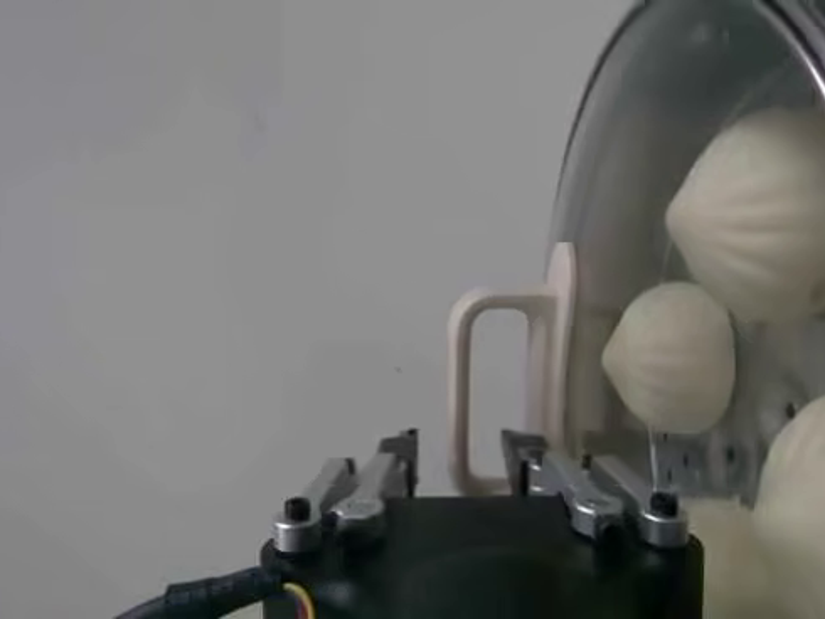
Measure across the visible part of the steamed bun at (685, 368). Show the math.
Physical size ≈ 6.6 cm
Edges: (626, 309), (725, 407)
Size in pixels = √((725 - 626)² + (407 - 309)²) = 139 px
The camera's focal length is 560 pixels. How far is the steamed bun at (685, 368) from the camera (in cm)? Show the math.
Distance from the camera = focal length · physical size / size in pixels = 560 · 6.6 / 139 = 26.6 cm
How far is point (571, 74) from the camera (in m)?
0.491
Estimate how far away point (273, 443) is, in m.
0.559
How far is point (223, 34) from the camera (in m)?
0.496
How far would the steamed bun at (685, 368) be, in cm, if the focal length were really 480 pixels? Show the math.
Distance from the camera = focal length · physical size / size in pixels = 480 · 6.6 / 139 = 22.8 cm
